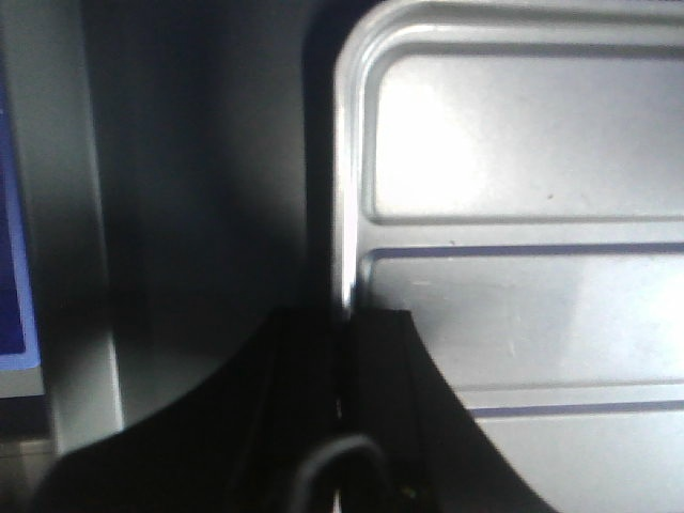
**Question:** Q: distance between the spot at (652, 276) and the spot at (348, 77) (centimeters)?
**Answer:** 8.2 cm

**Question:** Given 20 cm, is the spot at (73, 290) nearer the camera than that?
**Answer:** yes

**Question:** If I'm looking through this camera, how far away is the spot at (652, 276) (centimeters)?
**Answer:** 12.1 cm

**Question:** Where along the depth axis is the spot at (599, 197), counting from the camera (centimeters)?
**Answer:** 11.6 cm

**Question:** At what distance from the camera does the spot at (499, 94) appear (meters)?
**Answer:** 0.113 m

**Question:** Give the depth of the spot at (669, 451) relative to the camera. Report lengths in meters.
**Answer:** 0.140 m

